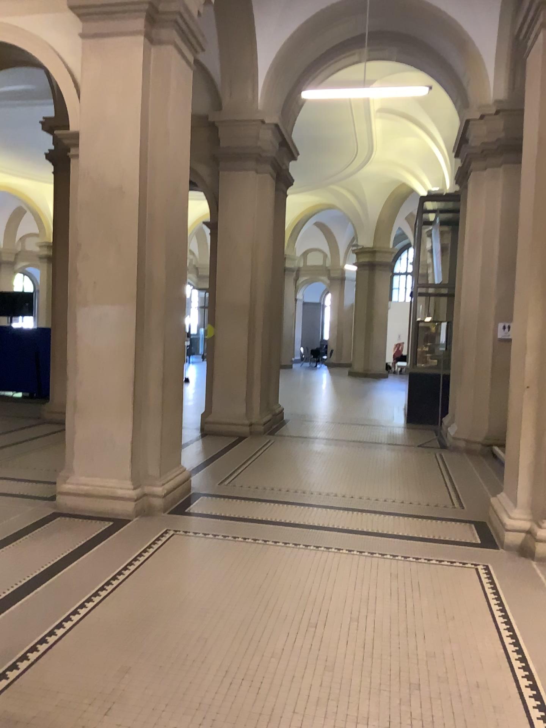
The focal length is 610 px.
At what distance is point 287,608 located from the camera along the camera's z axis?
342 centimetres

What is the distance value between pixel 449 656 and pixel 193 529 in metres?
2.24

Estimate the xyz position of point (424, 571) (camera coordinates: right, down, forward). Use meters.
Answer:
(1.02, 1.44, 4.05)

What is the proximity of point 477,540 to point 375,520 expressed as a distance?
796 millimetres

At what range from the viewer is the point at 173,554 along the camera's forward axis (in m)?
4.15

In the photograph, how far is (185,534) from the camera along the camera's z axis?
453cm

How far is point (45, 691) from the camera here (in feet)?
8.45

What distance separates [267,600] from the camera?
3.52m

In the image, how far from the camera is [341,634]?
3.16 metres

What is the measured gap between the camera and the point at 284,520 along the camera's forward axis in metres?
4.89

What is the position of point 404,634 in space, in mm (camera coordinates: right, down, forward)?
(696, 1467, 3191)

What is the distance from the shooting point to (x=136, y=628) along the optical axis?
10.3 ft

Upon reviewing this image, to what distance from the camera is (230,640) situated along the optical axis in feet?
10.0

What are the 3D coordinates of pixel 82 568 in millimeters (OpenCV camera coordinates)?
(-1203, 1350, 3842)
